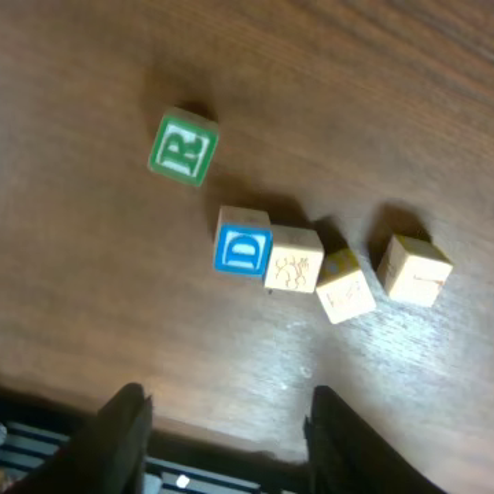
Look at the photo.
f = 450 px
Q: To get the green-faced block at <184, 144> to the blue-faced block at <243, 246>, which way does it have to go in the frame: down or up?
A: down
Q: Horizontally in the frame, is the hand to the right or left of the green-faced block at <184, 144>?
A: right
